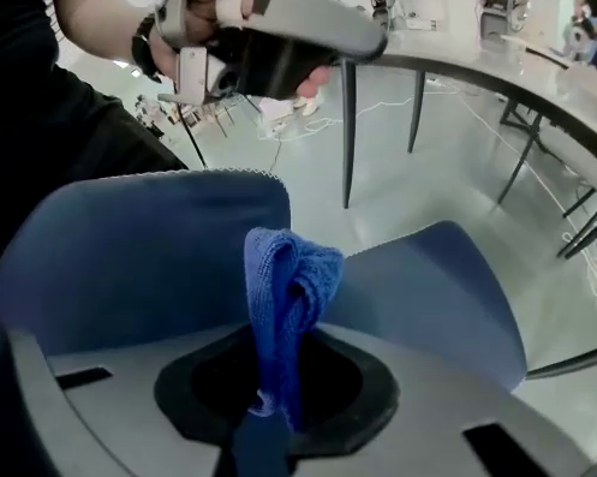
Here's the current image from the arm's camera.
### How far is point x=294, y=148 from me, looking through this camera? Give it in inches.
58.0 inches

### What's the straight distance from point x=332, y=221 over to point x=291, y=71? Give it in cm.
90.5 centimetres

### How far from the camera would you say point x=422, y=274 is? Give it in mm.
327 millimetres

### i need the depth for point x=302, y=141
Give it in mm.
1501 millimetres

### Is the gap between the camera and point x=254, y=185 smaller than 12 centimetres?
no

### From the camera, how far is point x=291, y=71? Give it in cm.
12.0 centimetres

